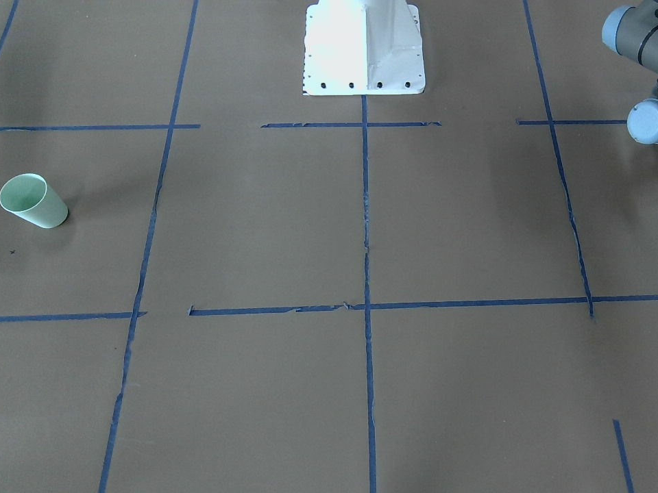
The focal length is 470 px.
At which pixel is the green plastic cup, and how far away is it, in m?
(29, 196), 0.850 m
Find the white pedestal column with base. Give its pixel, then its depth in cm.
(351, 47), 100.0 cm
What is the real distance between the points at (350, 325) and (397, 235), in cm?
19.1
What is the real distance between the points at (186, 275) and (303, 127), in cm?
38.0
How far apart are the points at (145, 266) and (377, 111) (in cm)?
54.7
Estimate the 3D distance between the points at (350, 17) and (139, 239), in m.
0.586
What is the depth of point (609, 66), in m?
1.091
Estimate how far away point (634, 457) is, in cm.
75.2
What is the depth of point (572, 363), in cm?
81.2
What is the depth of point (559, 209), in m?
0.931
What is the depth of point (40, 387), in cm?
75.8
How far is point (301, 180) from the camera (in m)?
0.937
